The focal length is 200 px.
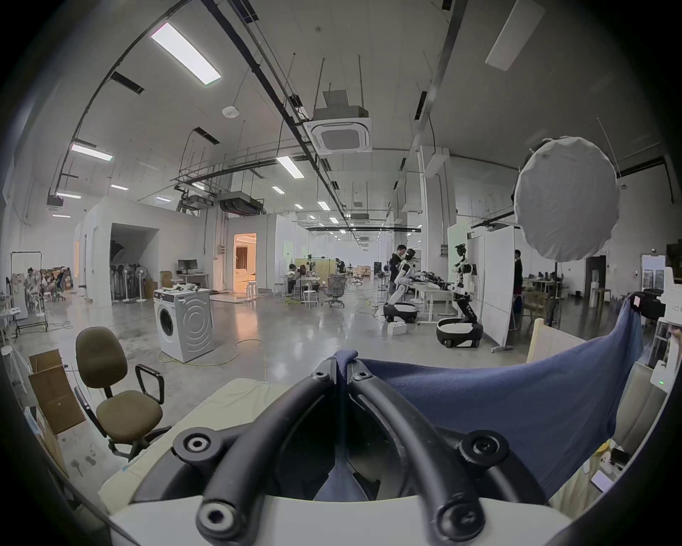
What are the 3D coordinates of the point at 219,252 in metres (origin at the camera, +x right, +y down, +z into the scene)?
(-4.602, -0.818, 6.740)

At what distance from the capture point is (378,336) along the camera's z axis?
3321 mm

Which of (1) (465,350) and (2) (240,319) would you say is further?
(2) (240,319)

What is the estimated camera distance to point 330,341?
3.099 m

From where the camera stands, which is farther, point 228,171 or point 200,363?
point 228,171

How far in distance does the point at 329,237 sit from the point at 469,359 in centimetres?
622.9

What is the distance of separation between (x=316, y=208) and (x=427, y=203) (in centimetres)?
415.7

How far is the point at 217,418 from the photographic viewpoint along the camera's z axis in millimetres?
674

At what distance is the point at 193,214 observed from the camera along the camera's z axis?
606.2 centimetres

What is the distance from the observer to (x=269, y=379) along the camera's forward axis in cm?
186.2

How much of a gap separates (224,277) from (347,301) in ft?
15.900

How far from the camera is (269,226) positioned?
6938mm

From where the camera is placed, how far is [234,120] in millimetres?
4041

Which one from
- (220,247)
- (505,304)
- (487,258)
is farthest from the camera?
(220,247)

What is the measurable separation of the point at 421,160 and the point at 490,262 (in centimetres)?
435.3

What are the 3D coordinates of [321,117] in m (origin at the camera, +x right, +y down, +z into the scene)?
(-0.291, -2.330, 2.424)

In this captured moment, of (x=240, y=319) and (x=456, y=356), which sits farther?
(x=240, y=319)

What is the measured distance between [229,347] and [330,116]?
369.4 centimetres

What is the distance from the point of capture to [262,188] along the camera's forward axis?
23.497ft

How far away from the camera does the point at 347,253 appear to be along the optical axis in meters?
7.355

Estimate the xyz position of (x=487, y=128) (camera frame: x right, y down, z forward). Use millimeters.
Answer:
(4055, -4009, 3634)

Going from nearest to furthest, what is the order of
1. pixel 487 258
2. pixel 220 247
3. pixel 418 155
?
1. pixel 487 258
2. pixel 418 155
3. pixel 220 247

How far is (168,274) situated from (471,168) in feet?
36.111
